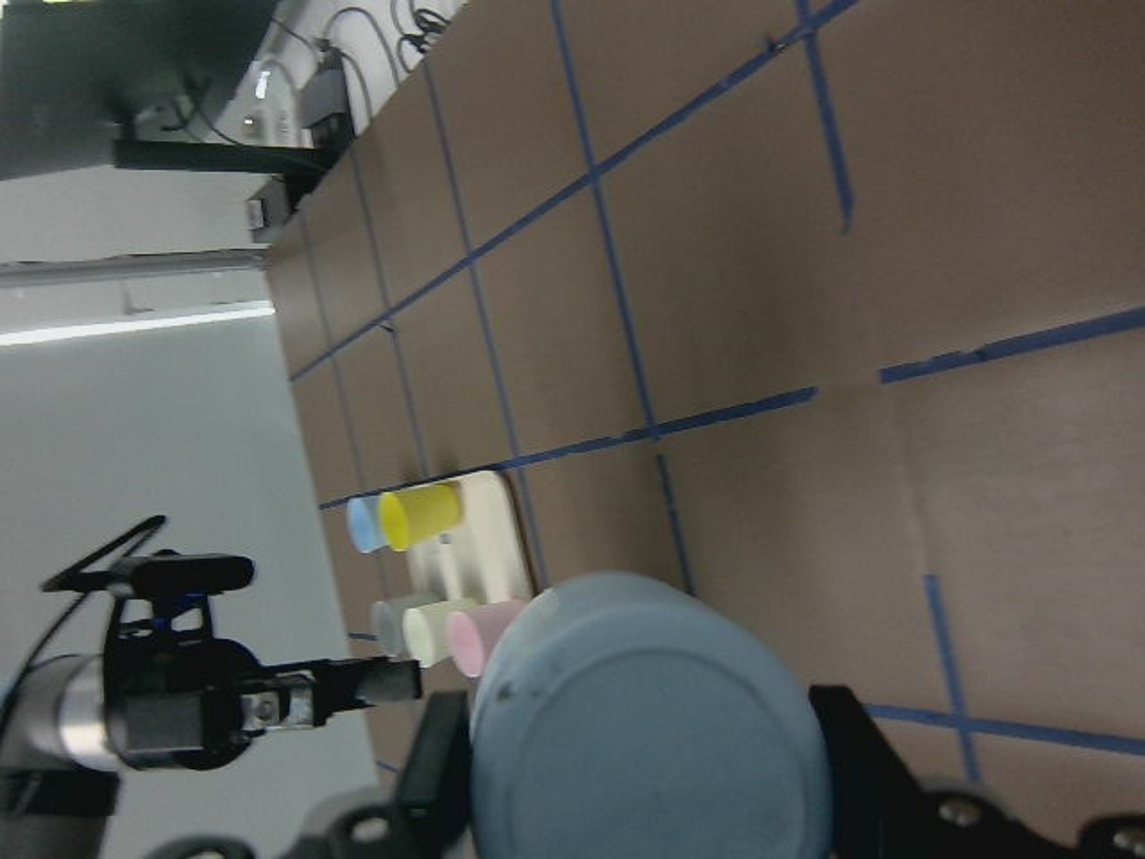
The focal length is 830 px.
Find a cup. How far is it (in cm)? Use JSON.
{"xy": [423, 625], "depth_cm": 104.2}
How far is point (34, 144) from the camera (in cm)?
121.8
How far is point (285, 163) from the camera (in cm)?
132.3
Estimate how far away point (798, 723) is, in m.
0.14
